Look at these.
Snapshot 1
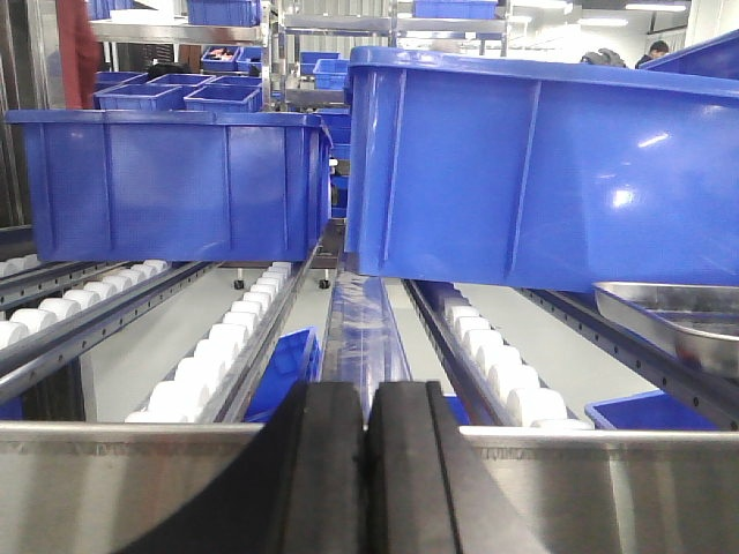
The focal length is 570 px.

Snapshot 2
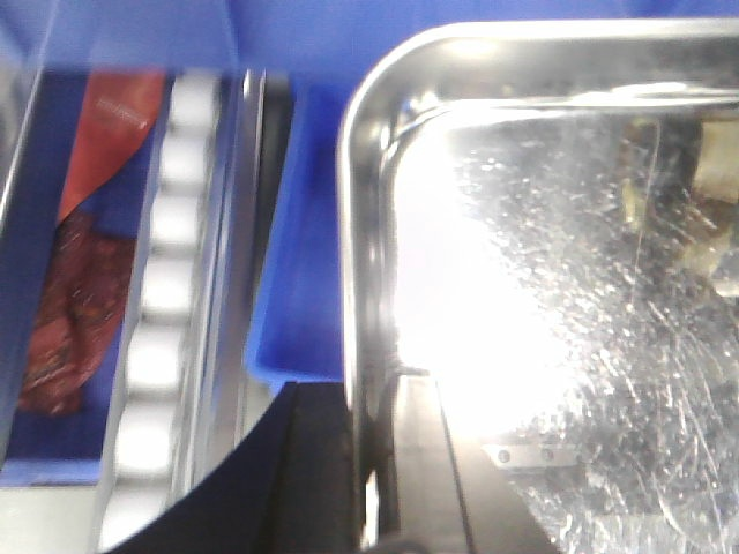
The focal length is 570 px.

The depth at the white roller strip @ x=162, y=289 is 29.4 centimeters.
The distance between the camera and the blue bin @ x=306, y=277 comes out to 55.2 centimeters.
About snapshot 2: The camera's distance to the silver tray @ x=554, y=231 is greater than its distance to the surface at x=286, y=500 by 8.2 centimeters.
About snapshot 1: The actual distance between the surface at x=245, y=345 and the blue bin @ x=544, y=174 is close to 26.1 centimeters.
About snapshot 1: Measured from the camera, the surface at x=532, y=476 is 17.9 centimeters away.
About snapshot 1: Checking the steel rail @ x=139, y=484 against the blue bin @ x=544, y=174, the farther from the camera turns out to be the blue bin.
